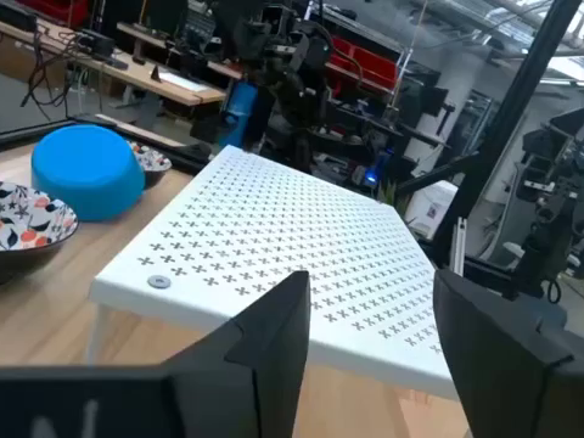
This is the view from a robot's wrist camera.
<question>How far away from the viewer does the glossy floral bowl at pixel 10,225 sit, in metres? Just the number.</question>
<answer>0.342</answer>
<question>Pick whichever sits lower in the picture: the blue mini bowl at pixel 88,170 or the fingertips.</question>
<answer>the fingertips</answer>
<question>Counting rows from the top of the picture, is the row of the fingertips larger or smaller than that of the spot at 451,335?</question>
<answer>smaller</answer>
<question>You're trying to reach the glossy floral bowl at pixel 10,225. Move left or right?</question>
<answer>left</answer>
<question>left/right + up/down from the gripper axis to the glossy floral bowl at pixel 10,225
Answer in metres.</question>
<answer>0.300 left, then 0.064 down</answer>
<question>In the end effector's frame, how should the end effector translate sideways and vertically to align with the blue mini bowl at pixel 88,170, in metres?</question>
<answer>0.289 left, then 0.038 down</answer>
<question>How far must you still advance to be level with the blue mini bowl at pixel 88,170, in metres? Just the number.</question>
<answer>0.328</answer>
